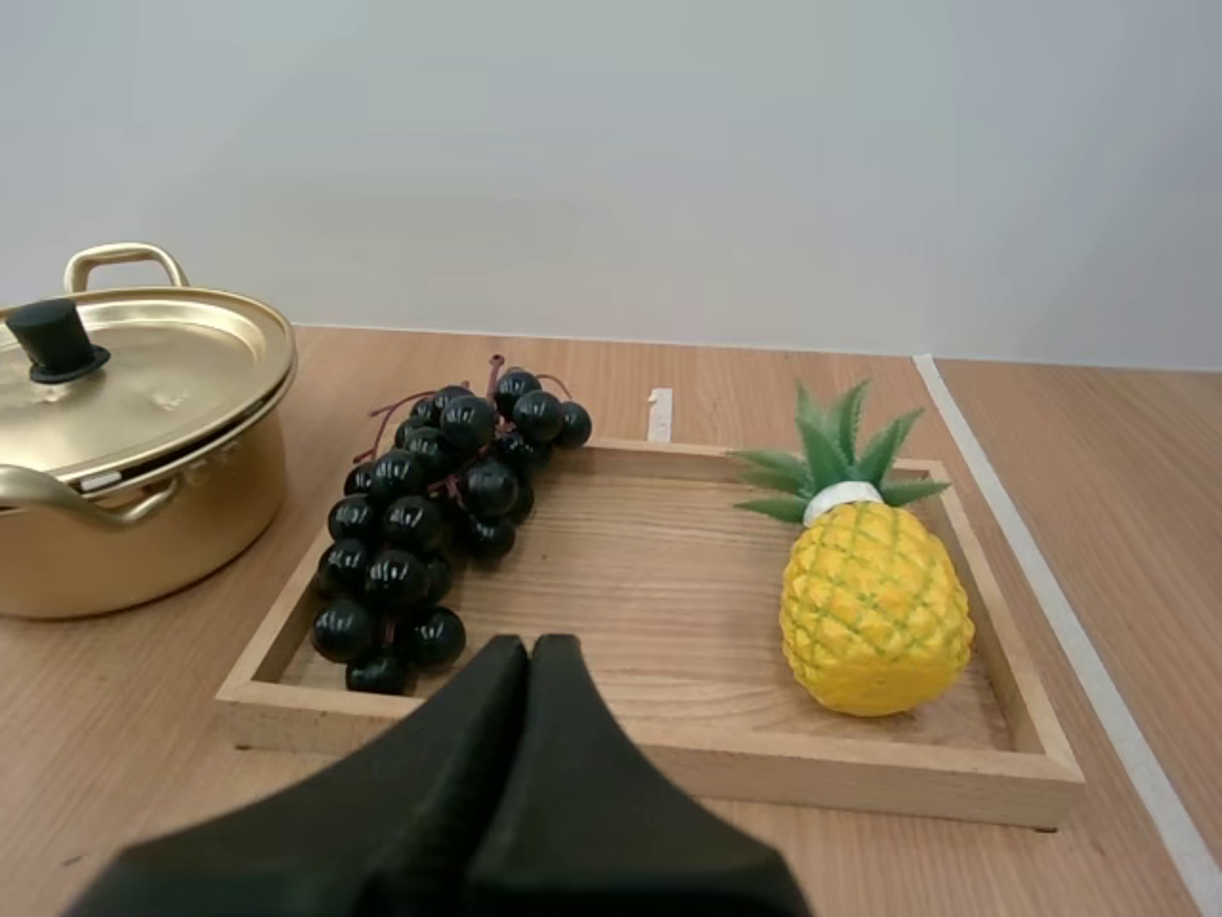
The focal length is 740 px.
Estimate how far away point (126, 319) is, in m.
0.347
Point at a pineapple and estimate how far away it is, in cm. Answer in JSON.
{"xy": [875, 625], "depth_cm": 21.1}
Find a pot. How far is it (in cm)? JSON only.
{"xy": [142, 447], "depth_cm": 24.8}
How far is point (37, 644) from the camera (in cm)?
27.5
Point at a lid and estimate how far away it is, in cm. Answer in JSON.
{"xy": [117, 386], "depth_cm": 28.2}
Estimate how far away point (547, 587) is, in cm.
29.1
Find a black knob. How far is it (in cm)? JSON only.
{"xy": [48, 329], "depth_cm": 27.2}
